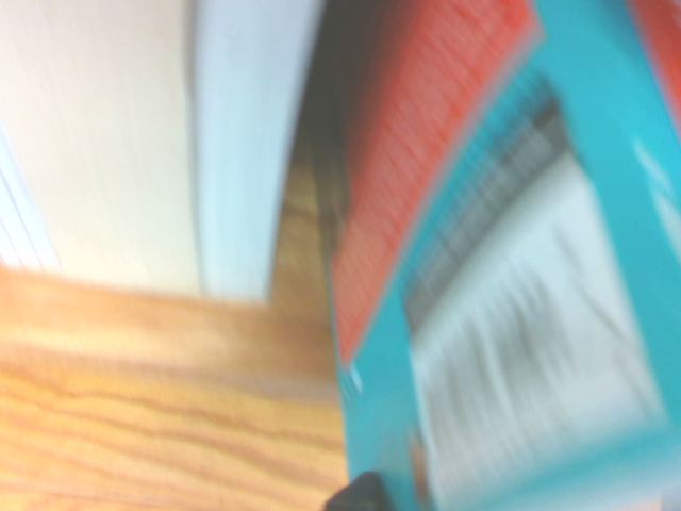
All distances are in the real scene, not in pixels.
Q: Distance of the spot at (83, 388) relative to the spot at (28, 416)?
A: roughly 3.9cm
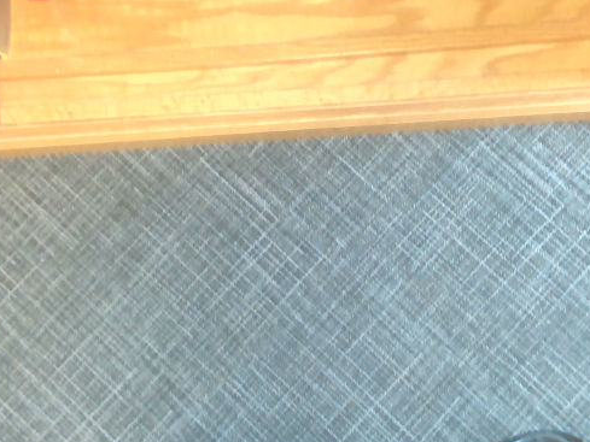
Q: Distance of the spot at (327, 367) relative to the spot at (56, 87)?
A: roughly 21.2cm
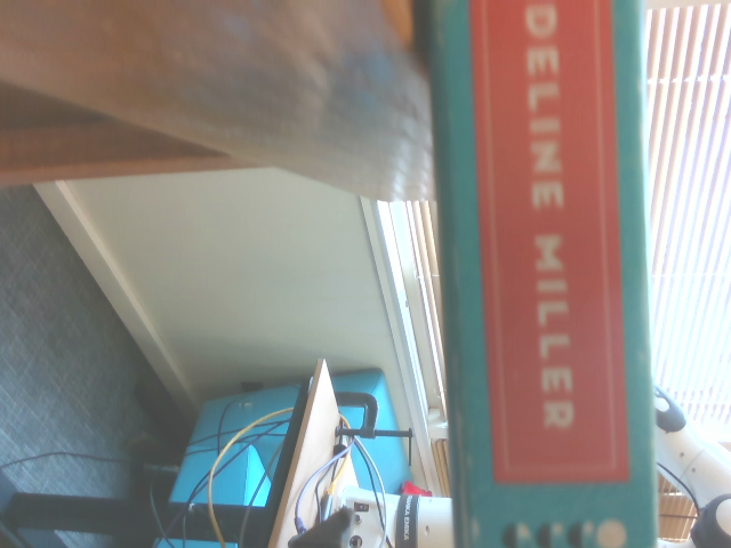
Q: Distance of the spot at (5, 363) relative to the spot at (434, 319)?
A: roughly 110.4cm
